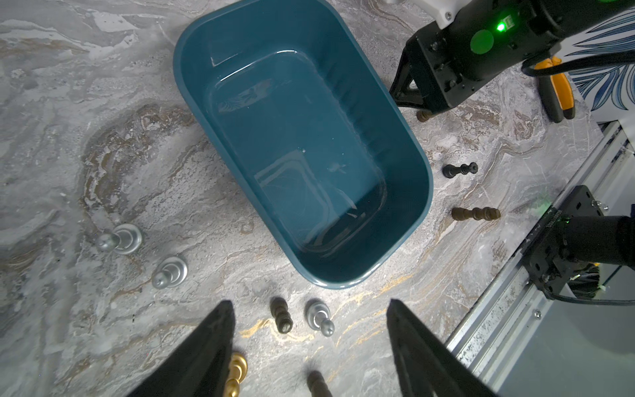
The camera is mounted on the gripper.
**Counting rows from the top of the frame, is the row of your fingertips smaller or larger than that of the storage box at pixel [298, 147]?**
Larger

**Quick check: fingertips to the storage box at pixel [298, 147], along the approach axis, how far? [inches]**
7.0 in

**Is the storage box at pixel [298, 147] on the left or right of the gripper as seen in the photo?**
Left

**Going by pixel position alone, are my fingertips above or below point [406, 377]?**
Above

